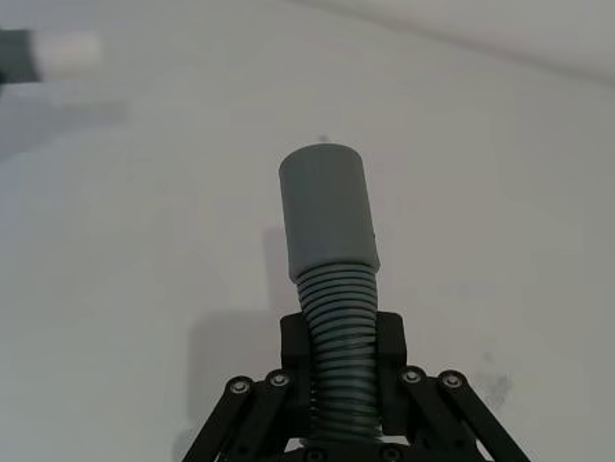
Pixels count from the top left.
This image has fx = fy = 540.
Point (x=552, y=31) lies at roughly 40 cm from the camera.
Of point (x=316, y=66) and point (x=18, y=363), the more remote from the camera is point (x=316, y=66).
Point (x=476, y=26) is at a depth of 42 cm.
